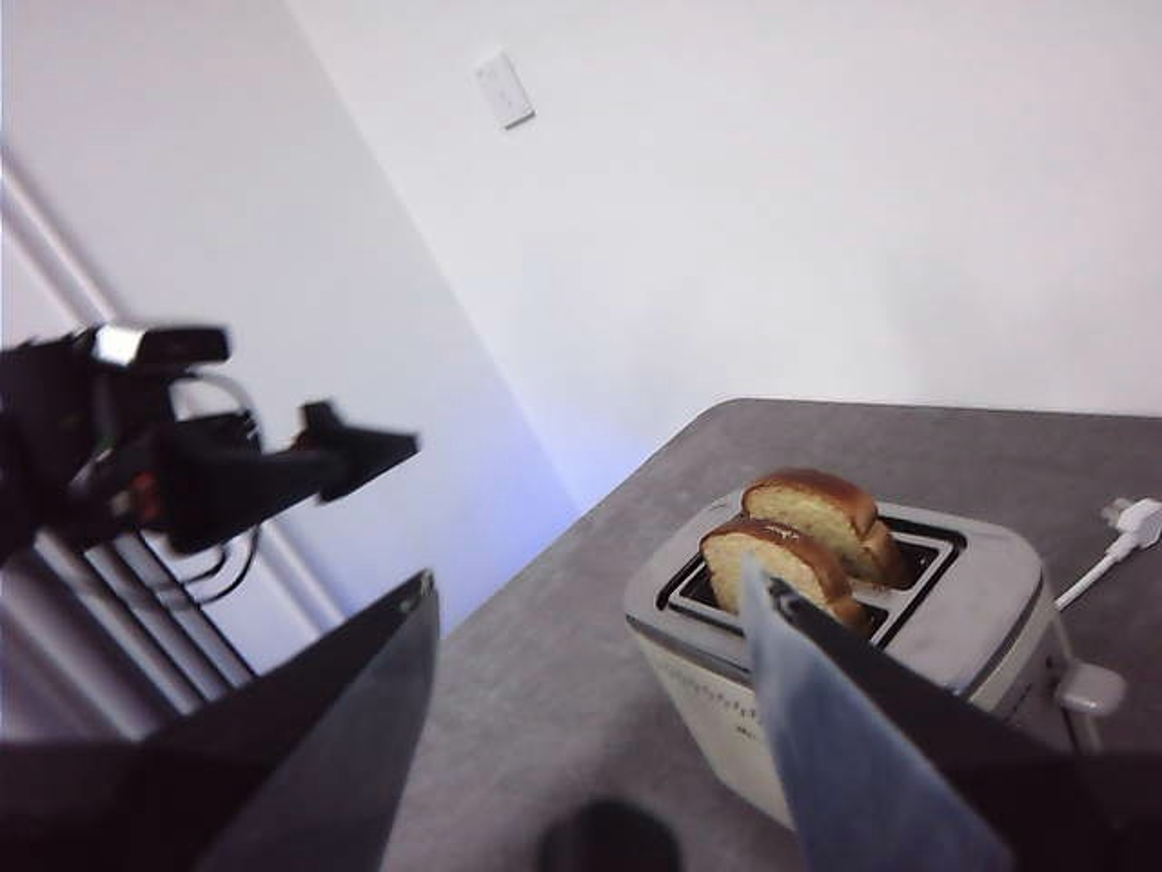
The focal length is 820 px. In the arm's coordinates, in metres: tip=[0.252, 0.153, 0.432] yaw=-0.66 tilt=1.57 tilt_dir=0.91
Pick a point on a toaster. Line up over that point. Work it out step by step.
Toaster: at (974, 625)
Where the gripper would land: below the picture
Offset right in the picture: about 0.118 m
Offset up in the picture: about 0.232 m
Picture right, in the arm's axes = (cos(yaw), sin(yaw)) = (cos(-0.66), sin(-0.66)) = (0.790, -0.613)
Picture up, in the arm's axes = (-sin(yaw), cos(yaw)) = (0.613, 0.790)
Move = offset right * picture right + offset up * picture up = 0.118 * (0.790, -0.613) + 0.232 * (0.613, 0.790) = (0.235, 0.111) m
Goal = tip + move = (0.252, 0.153) + (0.235, 0.111) = (0.487, 0.264) m
Length of the move = sqrt(0.235^2 + 0.111^2) = 0.260 m
Lined up before moving (within 0.02 m)? 0.260 >= 0.02, so no
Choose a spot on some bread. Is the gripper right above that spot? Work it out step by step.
Bread: at (825, 507)
Where the gripper would land: below the picture
Offset right in the picture: about 0.078 m
Offset up in the picture: about 0.328 m
Picture right, in the arm's axes = (cos(yaw), sin(yaw)) = (cos(-0.66), sin(-0.66)) = (0.790, -0.613)
Picture up, in the arm's axes = (-sin(yaw), cos(yaw)) = (0.613, 0.790)
Move = offset right * picture right + offset up * picture up = 0.078 * (0.790, -0.613) + 0.328 * (0.613, 0.790) = (0.263, 0.211) m
Goal = tip + move = (0.252, 0.153) + (0.263, 0.211) = (0.515, 0.364) m
Length of the move = sqrt(0.263^2 + 0.211^2) = 0.337 m
Lined up (within 0.02 m)? 0.337 >= 0.02, so no
